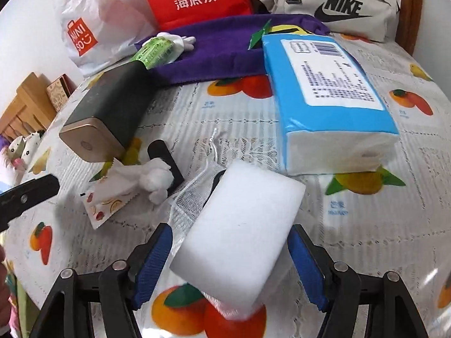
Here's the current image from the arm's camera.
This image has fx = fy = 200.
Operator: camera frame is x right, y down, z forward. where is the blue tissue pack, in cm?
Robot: 6.6, -3.0, 10.4
